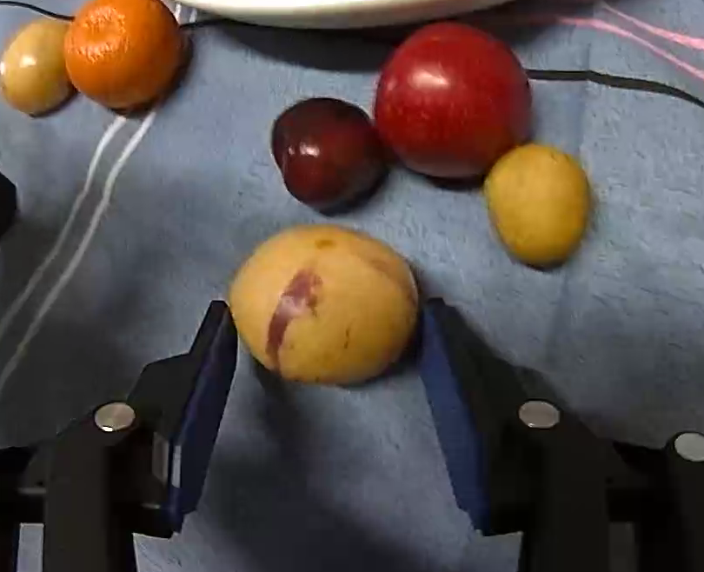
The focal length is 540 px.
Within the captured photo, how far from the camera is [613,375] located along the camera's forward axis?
0.111m

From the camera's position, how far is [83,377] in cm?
15.3

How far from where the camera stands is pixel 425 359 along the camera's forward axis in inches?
4.43

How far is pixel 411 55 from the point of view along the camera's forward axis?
115 millimetres

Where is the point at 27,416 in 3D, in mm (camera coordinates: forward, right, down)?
(153, -107, 49)

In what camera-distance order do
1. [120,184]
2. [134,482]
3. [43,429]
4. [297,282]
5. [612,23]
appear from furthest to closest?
[120,184]
[43,429]
[612,23]
[297,282]
[134,482]

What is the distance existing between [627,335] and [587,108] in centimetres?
6.0

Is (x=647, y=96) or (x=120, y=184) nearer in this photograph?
(x=647, y=96)

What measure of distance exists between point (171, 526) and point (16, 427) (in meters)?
0.120

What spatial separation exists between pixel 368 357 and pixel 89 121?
6.24 inches

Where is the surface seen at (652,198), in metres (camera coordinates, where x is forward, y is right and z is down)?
(0.115, 0.073, -0.018)

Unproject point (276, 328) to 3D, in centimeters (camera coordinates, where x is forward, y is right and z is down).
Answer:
(10.6, -1.5, 0.9)

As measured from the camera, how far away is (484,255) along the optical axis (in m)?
0.130

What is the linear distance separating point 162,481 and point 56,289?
12.3 cm

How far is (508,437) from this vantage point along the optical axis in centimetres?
7.9

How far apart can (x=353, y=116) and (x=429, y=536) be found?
0.104 meters

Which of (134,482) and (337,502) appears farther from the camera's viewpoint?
(337,502)

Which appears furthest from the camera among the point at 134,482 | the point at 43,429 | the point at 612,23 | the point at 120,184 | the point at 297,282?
the point at 120,184

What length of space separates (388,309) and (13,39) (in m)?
0.213

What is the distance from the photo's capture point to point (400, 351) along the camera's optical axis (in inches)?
4.56

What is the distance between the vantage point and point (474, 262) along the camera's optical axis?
13.0 cm

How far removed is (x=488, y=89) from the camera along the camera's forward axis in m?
0.112

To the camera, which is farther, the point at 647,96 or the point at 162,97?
the point at 162,97
